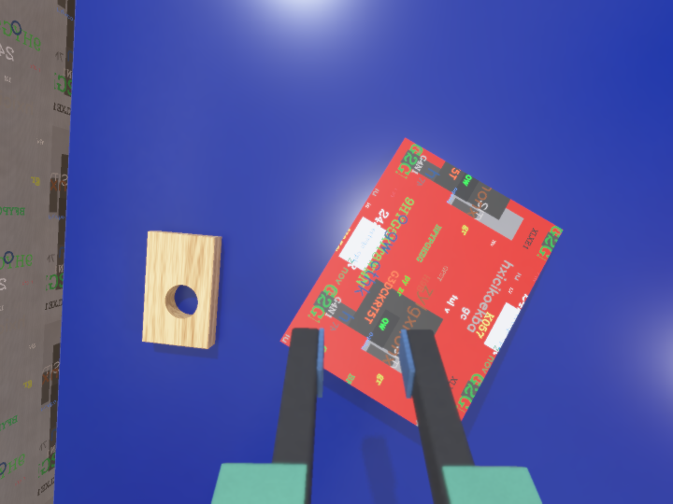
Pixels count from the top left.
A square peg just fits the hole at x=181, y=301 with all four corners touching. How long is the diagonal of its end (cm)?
1.9

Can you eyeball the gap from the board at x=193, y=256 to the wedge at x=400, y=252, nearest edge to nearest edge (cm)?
4.4

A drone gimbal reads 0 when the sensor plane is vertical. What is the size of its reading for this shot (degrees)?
83

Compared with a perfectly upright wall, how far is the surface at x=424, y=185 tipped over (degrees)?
76

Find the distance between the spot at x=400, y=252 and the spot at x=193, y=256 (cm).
11.1

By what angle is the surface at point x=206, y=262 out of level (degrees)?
0

